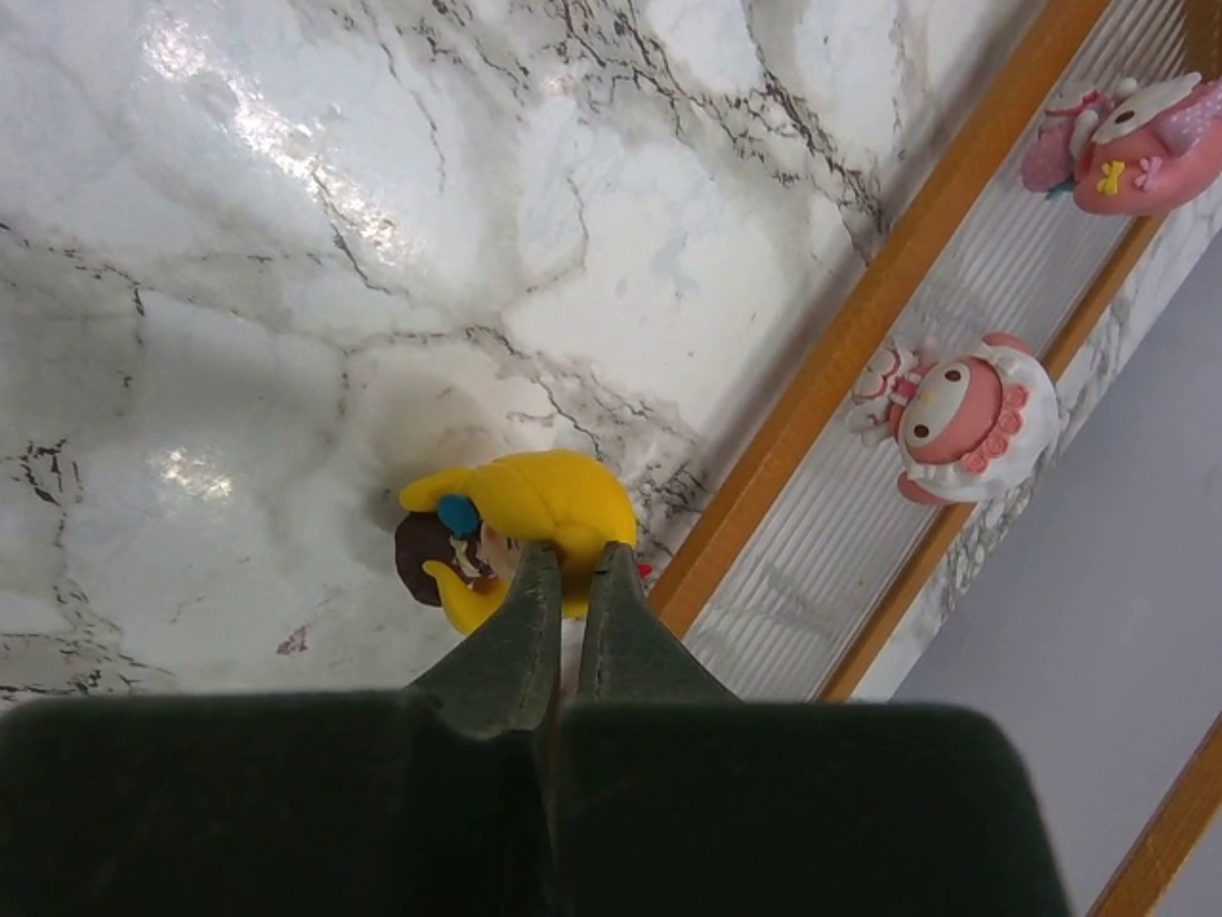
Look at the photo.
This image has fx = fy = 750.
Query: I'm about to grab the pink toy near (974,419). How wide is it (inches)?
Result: Roughly 1.8 in.
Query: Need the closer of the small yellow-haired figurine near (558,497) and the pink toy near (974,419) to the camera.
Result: The nearer one is the small yellow-haired figurine.
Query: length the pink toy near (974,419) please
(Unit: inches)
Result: I'd guess 2.5 in.
